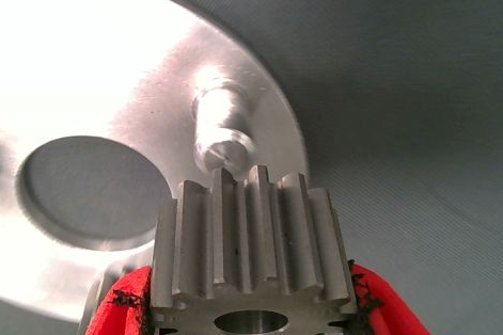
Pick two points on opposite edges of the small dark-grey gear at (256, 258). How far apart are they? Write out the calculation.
Physical span ≈ 3.7 cm
Edge pixels: (154, 267), (343, 251)
Span in the image = √((343 - 154)² + (267 - 251)²) = 190 px
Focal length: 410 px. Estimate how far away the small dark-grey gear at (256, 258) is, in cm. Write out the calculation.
Depth = focal length × physical span / span in the image = 410 × 3.7 / 190 = 8.0 cm
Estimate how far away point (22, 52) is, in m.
0.106
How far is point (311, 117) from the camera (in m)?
0.124
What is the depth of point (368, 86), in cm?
11.8
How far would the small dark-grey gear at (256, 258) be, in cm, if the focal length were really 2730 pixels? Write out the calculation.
Depth = focal length × physical span / span in the image = 2730 × 3.7 / 190 = 53.2 cm
